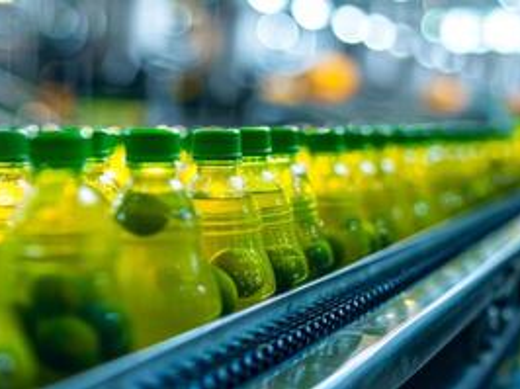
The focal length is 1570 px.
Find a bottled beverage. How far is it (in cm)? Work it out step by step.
Pixel: (67, 262)
Opposite edges: (55, 131), (79, 370)
Size in pixels = sqrt((79 - 55)**2 + (370 - 131)**2) = 240 px
Physical size ~ 14.4 cm
Depth = focal length * physical size / size in pixels = 1570 * 14.4 / 240 = 94.2 cm
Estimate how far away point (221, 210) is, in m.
1.143
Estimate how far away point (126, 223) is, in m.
1.006
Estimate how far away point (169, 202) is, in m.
1.017
